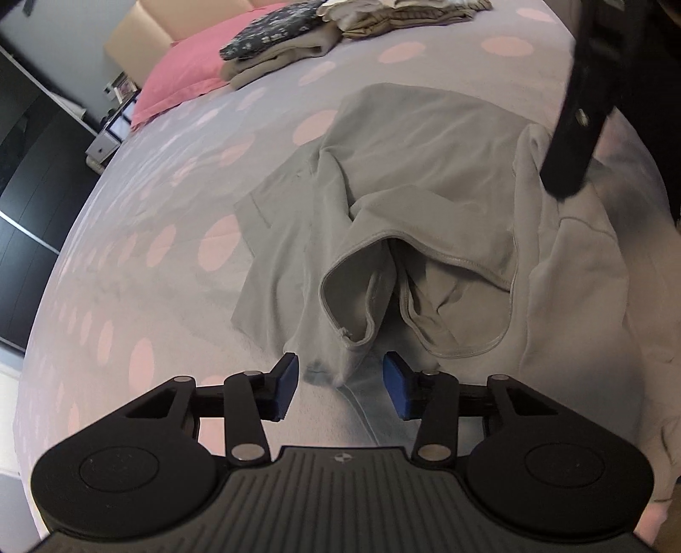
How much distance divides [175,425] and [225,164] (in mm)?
432

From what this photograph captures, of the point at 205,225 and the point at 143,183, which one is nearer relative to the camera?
the point at 205,225

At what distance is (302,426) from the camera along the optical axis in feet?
0.617

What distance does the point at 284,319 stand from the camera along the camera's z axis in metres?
0.224

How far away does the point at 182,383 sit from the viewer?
8.7cm

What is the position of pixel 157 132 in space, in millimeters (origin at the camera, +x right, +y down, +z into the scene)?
(-623, -515, 851)

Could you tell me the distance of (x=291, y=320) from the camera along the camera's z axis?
0.220 metres

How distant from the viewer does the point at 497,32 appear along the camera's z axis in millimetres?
295

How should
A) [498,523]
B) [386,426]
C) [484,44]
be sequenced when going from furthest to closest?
[484,44]
[386,426]
[498,523]

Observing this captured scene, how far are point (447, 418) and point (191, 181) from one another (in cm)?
51.9

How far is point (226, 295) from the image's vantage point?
10.84 inches

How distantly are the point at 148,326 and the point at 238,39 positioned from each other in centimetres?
62.9

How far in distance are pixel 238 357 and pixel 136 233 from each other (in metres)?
0.420

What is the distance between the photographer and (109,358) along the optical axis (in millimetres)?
352

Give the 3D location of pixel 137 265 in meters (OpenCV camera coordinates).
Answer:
(-0.320, -0.032, 0.423)

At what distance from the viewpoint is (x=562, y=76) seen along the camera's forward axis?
21.5 cm

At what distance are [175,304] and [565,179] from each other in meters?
0.355

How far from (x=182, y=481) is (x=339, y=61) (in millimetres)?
553

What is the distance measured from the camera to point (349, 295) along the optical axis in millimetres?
138

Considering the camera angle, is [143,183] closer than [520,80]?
No

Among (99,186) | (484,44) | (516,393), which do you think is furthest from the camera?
(99,186)

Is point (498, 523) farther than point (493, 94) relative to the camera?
No

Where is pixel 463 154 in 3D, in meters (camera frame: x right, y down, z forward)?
(0.083, -0.090, 0.193)
